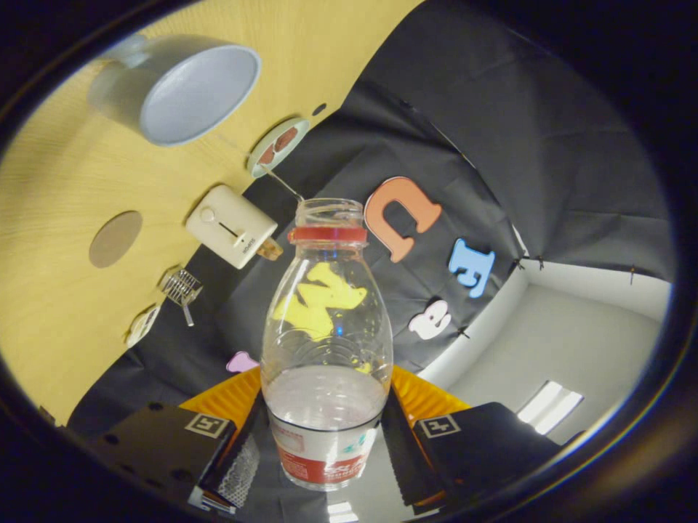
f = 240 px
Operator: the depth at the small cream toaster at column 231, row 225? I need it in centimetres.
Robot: Approximately 38.5 cm
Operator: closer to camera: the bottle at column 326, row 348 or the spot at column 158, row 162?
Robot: The bottle at column 326, row 348
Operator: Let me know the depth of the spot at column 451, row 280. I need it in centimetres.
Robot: Approximately 109.4 cm
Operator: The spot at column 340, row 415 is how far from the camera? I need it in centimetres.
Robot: Approximately 7.6 cm
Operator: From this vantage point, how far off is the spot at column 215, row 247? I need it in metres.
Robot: Approximately 0.390 m
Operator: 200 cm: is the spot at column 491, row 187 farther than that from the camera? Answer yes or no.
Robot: No
